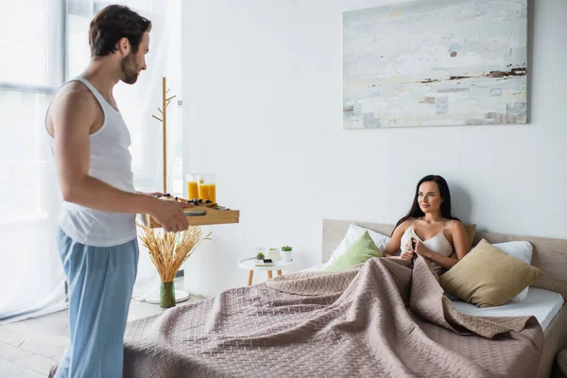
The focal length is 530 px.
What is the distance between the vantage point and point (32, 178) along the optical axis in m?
3.89

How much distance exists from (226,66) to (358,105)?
125cm

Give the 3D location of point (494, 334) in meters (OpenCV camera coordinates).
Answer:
(0.84, 0.58, 2.12)

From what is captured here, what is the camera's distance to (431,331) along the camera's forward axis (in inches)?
88.8

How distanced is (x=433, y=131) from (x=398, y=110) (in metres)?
0.26

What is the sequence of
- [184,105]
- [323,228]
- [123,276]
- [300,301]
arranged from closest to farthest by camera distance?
1. [123,276]
2. [300,301]
3. [323,228]
4. [184,105]

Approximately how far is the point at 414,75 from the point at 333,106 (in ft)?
2.05

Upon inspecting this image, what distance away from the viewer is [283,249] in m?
3.72

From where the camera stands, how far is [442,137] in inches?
128

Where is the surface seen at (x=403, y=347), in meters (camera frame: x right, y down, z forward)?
(0.47, 0.62, 2.07)

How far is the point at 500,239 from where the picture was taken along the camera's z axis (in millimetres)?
3062

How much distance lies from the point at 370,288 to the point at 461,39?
5.40 ft

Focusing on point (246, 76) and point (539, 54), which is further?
point (246, 76)

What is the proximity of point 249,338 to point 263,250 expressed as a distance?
6.03ft

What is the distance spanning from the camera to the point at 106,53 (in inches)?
59.9

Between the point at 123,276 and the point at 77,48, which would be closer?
the point at 123,276

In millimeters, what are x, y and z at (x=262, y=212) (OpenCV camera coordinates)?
(-163, 177, 4055)

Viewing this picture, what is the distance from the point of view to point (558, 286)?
290 cm

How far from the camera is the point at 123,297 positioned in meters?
1.52

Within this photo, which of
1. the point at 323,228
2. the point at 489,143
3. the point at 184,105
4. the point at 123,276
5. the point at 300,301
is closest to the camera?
the point at 123,276

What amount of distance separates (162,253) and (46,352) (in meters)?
1.08

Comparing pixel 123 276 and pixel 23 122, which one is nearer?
pixel 123 276

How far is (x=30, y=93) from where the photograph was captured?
12.7 ft
